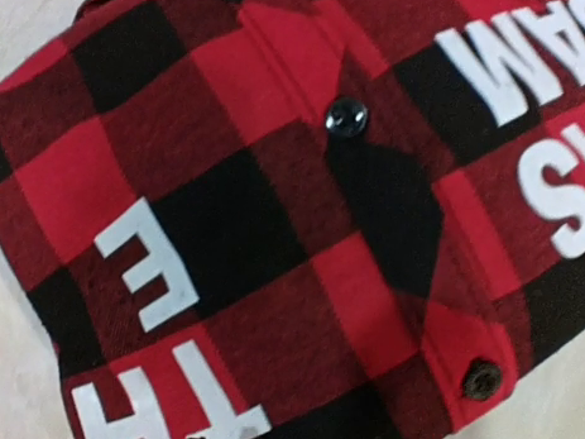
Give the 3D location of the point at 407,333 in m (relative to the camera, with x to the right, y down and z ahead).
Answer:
(0.031, 0.030, 0.110)

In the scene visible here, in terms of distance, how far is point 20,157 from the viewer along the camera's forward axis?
132 millimetres

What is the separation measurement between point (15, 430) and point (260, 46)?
194 millimetres

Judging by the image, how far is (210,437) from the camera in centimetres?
12.0

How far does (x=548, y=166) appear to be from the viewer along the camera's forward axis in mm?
119

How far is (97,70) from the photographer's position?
137mm

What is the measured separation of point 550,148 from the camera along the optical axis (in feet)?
0.396

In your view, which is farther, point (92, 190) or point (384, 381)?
point (92, 190)

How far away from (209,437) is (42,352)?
96 millimetres

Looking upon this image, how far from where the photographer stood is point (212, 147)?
125mm

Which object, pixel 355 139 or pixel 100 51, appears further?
pixel 100 51

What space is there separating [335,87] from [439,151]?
1.39 inches

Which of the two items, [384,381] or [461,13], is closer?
[384,381]

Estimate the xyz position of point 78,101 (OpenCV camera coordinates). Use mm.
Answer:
(-74, -42, 135)

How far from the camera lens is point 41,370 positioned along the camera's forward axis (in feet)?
0.525

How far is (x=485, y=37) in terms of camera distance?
12.7cm

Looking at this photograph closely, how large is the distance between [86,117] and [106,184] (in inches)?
1.04

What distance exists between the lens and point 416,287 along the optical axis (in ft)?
0.364

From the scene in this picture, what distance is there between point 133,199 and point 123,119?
0.091 feet

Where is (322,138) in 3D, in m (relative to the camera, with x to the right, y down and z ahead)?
(0.009, -0.023, 0.121)
